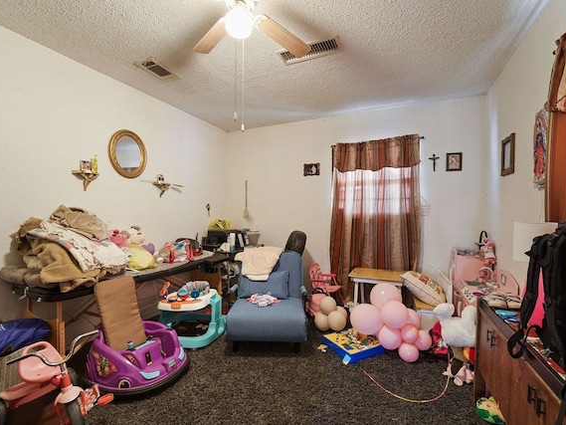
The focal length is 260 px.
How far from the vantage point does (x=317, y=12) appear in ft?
5.84

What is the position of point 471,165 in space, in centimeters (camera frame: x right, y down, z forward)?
(224, -55, 304)

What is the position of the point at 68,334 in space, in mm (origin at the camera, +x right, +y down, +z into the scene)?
(-1967, 1122, 2442)

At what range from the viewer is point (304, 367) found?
2.17 meters

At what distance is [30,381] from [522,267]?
3146mm

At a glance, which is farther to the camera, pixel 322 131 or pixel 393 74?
pixel 322 131

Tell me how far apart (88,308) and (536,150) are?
12.3 ft

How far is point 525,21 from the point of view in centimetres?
181

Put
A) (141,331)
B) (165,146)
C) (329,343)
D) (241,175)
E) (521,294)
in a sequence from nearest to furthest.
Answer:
(521,294) → (141,331) → (329,343) → (165,146) → (241,175)

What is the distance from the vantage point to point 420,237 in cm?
321

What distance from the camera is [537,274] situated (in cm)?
112

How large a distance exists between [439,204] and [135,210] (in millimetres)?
3603

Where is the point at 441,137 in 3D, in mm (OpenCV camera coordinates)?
(1949, -918, 3167)

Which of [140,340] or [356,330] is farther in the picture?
[356,330]

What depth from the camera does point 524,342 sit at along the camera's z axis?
3.74ft

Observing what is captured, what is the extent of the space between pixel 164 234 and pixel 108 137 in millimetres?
1259

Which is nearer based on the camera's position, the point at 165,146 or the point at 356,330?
the point at 356,330

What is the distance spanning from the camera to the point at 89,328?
2.60 metres

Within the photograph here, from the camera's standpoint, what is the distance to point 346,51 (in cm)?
220

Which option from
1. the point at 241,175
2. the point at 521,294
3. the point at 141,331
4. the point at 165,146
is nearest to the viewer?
the point at 521,294

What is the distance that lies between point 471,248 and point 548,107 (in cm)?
203

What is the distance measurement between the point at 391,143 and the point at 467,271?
172 cm

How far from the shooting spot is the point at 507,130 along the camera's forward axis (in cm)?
227
